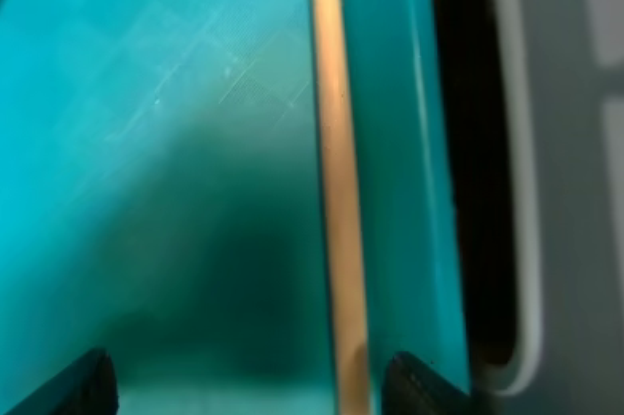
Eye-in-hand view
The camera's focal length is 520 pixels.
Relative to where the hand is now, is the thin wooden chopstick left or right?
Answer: Right.
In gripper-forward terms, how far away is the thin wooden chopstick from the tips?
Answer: 45 mm.
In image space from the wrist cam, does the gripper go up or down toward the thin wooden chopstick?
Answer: Up.
